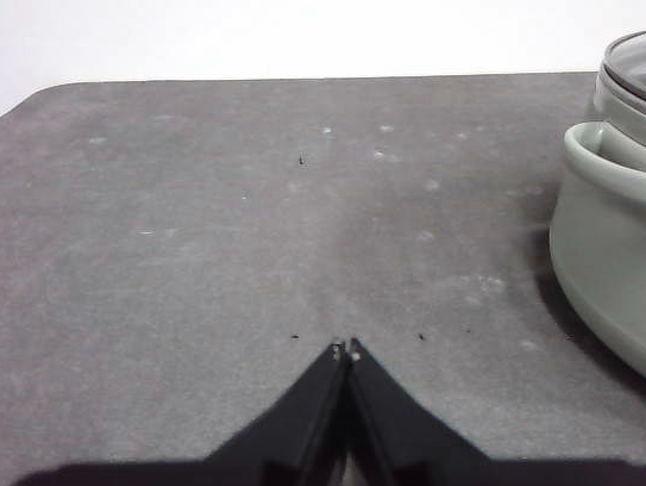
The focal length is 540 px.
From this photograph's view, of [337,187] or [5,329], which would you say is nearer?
[5,329]

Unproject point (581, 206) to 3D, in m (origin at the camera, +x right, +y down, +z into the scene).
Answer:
(0.125, -0.018, 0.257)

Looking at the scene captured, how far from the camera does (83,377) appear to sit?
29.1 cm

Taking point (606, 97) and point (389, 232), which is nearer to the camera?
point (606, 97)

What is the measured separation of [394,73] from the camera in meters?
0.76

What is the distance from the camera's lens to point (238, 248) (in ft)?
1.28

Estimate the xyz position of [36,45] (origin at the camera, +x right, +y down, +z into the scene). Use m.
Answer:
(-0.371, -0.256, 0.723)

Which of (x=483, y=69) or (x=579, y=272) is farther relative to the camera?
(x=483, y=69)

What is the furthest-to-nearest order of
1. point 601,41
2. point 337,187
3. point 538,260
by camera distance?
point 601,41 → point 337,187 → point 538,260

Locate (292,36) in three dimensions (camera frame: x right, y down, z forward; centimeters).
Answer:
(-4.1, -27.7, 73.2)

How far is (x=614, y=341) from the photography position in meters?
0.26

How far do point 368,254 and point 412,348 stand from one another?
97 mm

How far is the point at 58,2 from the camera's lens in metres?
0.70

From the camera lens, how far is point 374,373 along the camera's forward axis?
10.8 cm

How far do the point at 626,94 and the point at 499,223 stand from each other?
17.6 centimetres

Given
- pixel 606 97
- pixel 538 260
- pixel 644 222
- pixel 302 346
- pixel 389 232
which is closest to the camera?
pixel 644 222

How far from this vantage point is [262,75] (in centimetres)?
75.9

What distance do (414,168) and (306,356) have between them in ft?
0.85

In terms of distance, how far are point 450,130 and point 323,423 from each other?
0.53 m

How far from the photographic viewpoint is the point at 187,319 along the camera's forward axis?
32.6 centimetres

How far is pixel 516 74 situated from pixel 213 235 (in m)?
0.54

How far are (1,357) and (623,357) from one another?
1.075ft

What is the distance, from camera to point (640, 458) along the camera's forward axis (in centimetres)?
23.6
